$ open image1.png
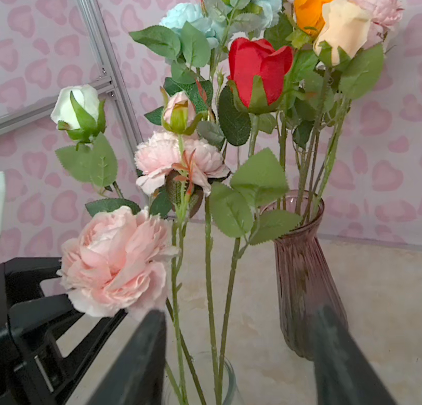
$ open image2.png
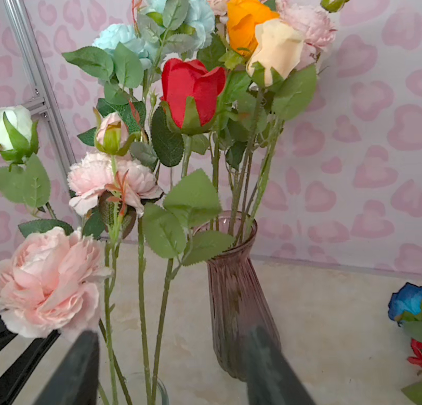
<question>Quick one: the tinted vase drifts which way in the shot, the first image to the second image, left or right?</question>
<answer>Left</answer>
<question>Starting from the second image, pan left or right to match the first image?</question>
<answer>Left</answer>
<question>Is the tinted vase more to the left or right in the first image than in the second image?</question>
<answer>Right</answer>
